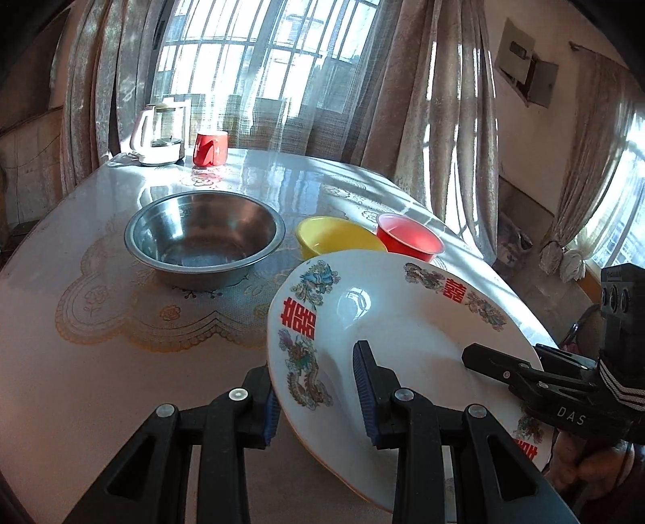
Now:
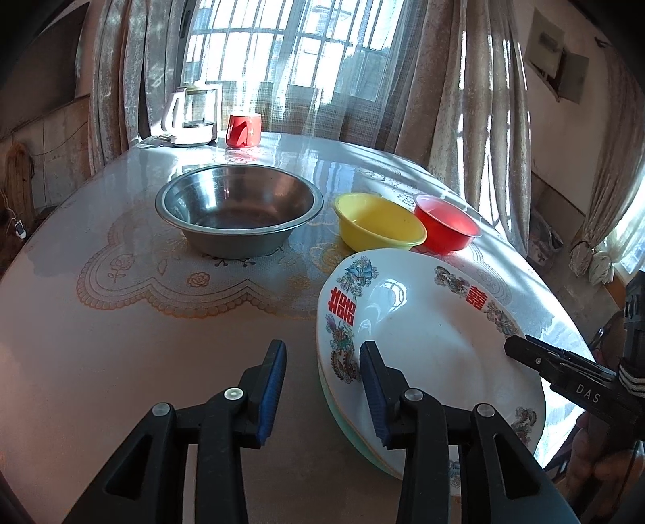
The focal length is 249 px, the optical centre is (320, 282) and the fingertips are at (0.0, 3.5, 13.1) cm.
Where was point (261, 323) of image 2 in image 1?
[230, 355]
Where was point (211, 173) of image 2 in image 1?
[176, 201]
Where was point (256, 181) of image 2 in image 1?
[220, 208]
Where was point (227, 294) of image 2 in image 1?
[197, 327]
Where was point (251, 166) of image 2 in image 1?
[216, 192]
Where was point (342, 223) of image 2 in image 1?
[304, 250]
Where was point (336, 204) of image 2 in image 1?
[299, 231]
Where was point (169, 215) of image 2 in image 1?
[137, 251]
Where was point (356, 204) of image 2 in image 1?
[317, 229]
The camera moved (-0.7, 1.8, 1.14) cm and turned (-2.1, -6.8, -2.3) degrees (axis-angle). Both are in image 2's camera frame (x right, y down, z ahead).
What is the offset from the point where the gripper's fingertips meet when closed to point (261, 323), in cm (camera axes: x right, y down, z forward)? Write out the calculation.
Same point in image 1: (230, 355)
Lens distortion: too large to triangulate
Depth by eye: about 18.8 cm
Right of the camera: about -4.6 cm
Down from the camera: about 3.3 cm
From the fingertips = (right, down, depth) - fingertips = (-4.6, 3.3, 18.8) - (0.0, 3.5, 13.1) = (-4.6, -0.2, 5.7) cm
Between the fingers? no
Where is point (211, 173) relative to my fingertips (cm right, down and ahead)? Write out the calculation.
Same point in image 1: (176, 201)
Lens distortion: too large to triangulate
Depth by eye: about 26.1 cm
Right of the camera: about -13.4 cm
Down from the camera: about -13.3 cm
From the fingertips = (right, down, depth) - fingertips = (-13.4, -13.3, 26.1) - (0.0, 3.5, 13.1) = (-13.4, -16.8, 13.0) cm
Between the fingers? no
